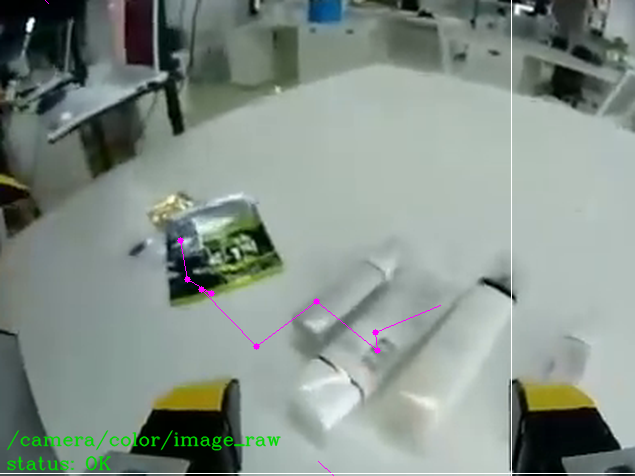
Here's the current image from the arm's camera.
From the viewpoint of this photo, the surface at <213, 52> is 3613 millimeters away.
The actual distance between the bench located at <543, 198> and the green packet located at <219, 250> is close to 416 millimeters.
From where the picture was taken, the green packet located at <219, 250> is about 359 millimeters away.
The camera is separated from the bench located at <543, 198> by 393 millimeters.
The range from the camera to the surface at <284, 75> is 3404 millimeters.
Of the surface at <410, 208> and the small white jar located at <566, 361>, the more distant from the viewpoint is the surface at <410, 208>.
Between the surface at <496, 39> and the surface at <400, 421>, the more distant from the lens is the surface at <496, 39>.
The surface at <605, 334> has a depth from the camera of 221 millimeters.
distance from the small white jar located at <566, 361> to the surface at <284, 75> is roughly 3743 millimeters
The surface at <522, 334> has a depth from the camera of 242 millimeters.
